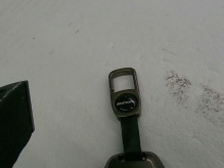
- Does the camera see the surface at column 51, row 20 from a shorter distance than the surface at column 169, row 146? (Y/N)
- N
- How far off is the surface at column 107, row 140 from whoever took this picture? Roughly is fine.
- The depth is 0.15 meters.
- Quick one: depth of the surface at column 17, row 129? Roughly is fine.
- Estimated at 0.08 meters.
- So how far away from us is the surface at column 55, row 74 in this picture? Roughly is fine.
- The camera is 0.19 meters from the surface at column 55, row 74.
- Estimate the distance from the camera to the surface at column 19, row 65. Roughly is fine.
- 0.20 meters from the camera.
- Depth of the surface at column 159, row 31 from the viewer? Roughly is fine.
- Looks like 0.20 meters.
